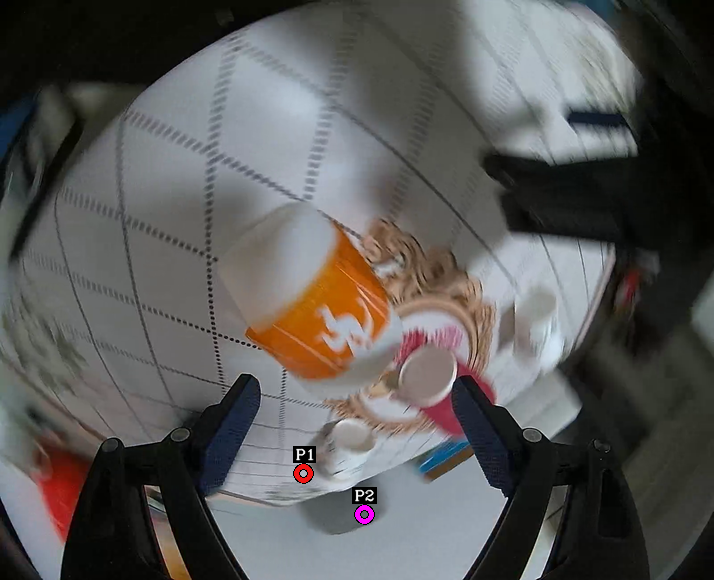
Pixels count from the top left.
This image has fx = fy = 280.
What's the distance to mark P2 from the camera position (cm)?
100.8 cm.
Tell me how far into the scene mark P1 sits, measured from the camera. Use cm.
44.1 cm.
